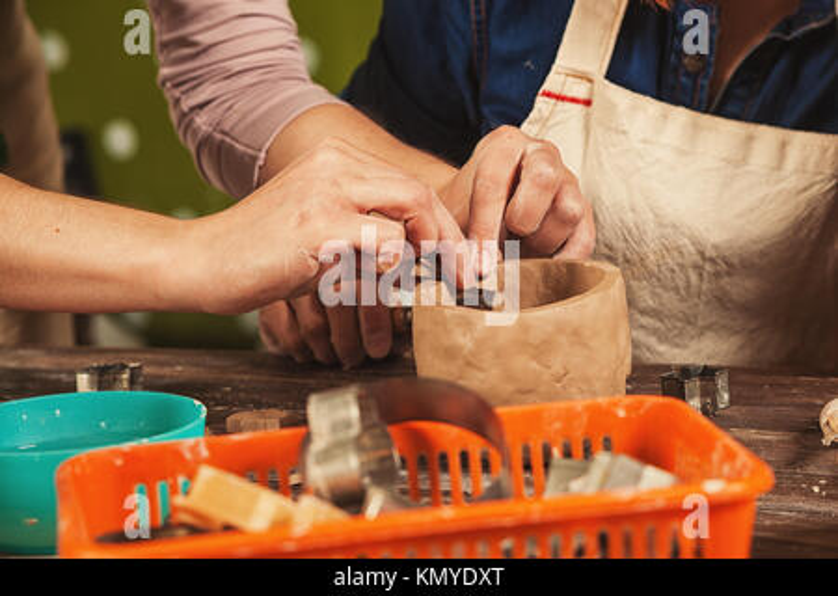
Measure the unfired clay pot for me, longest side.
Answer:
Roughly 9.8 cm
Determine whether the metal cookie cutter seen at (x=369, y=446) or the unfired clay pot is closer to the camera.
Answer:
The metal cookie cutter
